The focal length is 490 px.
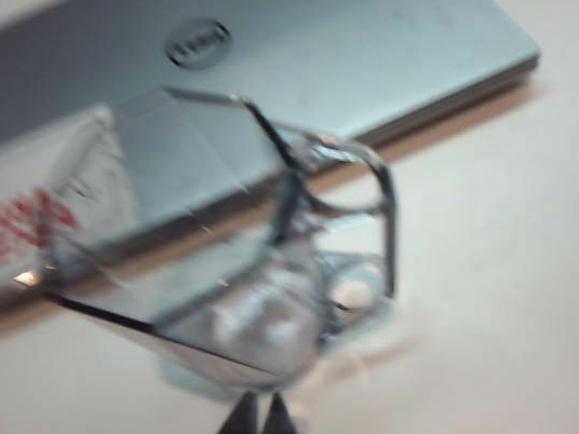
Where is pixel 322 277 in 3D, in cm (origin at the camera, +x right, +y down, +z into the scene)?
(1.6, 2.9, 23.0)

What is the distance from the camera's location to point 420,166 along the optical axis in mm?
248

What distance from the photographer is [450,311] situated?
0.681ft

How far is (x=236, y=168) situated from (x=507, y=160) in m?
0.135

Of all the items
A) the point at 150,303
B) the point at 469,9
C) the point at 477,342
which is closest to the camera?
the point at 477,342

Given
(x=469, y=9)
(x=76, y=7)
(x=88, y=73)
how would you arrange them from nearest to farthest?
(x=469, y=9)
(x=88, y=73)
(x=76, y=7)

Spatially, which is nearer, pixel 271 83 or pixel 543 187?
pixel 543 187

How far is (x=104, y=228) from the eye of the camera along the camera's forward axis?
9.99 inches

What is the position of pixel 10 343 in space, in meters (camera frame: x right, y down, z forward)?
(-0.141, 0.064, 0.256)

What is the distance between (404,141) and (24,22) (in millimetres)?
296

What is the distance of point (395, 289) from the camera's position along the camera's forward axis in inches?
8.60

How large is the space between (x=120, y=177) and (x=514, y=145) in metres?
0.205

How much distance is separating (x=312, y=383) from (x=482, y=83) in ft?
0.551

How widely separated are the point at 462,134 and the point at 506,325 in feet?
0.335

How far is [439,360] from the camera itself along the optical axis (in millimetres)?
199

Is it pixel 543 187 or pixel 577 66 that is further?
pixel 577 66

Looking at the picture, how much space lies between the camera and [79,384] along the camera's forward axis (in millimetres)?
235

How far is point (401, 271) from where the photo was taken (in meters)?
0.222

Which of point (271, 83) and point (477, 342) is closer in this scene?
point (477, 342)

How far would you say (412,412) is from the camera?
7.57 inches

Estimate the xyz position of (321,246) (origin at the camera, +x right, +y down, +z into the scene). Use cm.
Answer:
(1.6, 1.5, 23.8)

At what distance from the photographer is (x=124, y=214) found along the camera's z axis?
25.5 cm

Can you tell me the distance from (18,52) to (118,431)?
0.270 meters
